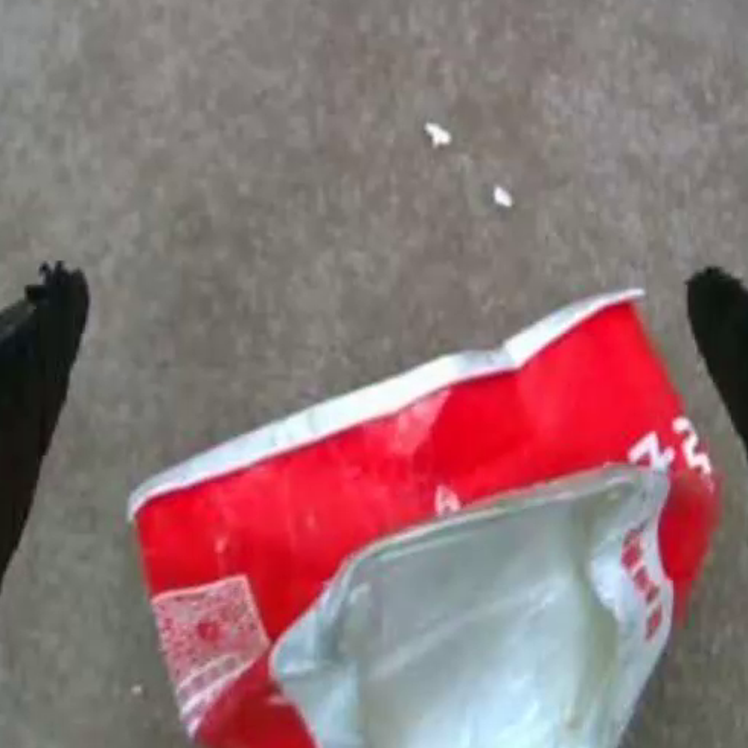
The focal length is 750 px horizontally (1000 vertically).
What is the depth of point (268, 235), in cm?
26.4
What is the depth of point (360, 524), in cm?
21.0
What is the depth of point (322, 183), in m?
0.272
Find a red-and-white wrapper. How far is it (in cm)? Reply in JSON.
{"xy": [428, 576], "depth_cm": 16.4}
